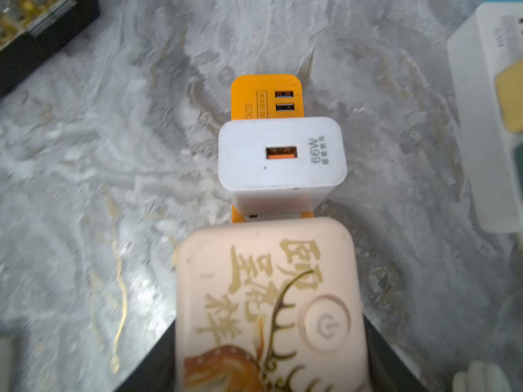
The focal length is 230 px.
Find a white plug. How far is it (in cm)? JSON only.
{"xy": [281, 158], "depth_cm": 8.5}
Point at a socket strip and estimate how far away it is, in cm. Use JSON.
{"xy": [504, 30], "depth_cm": 15.6}
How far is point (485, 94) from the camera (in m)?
0.160
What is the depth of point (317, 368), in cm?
6.2
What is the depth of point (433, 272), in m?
0.164
